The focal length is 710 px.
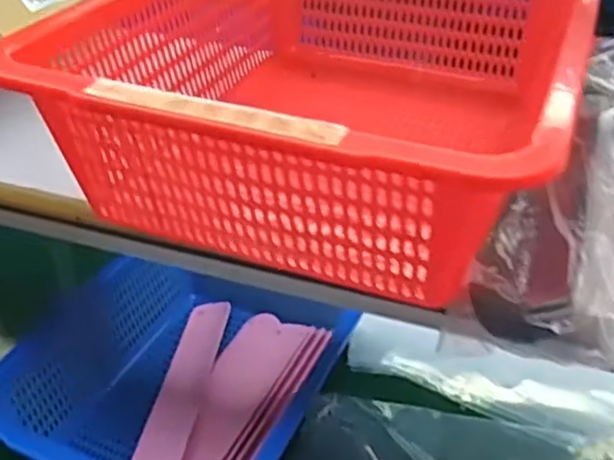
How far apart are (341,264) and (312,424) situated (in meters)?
0.457

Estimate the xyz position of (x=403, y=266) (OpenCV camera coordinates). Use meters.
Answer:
(0.050, 0.018, 0.365)

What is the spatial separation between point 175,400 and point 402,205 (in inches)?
21.16

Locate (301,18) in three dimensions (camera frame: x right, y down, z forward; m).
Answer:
(-0.005, -0.199, 0.661)

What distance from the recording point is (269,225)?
1.247 ft

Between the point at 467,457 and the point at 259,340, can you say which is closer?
the point at 467,457

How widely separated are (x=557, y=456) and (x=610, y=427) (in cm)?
8.6

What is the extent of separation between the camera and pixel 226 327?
2.954 ft

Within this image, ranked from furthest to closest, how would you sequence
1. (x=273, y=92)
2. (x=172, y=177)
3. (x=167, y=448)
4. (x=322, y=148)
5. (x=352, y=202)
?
(x=167, y=448), (x=273, y=92), (x=172, y=177), (x=352, y=202), (x=322, y=148)

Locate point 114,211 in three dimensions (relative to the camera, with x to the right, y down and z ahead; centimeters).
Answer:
(-11.7, -1.2, 43.0)

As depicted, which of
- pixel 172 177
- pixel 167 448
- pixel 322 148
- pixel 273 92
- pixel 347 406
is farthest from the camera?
pixel 347 406

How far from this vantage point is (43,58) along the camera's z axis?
40.0 centimetres

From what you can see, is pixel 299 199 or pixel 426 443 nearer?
pixel 299 199

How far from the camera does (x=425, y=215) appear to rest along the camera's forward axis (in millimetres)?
332

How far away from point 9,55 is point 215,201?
0.133 metres

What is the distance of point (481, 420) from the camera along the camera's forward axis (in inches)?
31.39

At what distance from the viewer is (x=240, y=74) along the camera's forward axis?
2.086 ft

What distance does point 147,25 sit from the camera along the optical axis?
52.0 cm

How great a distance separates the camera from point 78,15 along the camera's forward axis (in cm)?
44.1

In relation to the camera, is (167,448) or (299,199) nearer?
(299,199)

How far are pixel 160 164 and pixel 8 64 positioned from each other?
0.093m

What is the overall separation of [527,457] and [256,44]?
50.9cm

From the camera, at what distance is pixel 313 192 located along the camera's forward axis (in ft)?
1.151
